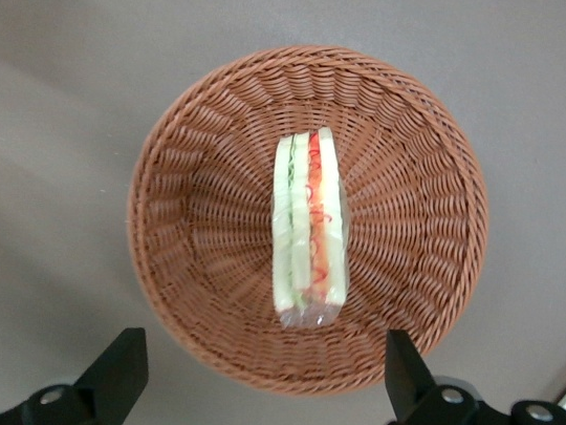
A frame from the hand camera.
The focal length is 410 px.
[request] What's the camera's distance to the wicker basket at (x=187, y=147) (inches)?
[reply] 13.6 inches
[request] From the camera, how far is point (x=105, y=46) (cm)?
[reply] 36.5 centimetres
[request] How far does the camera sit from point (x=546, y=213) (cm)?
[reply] 36.7 centimetres
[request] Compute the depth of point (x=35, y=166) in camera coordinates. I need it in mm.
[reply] 392 millimetres
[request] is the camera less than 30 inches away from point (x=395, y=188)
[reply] yes
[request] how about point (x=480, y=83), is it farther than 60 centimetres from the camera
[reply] no
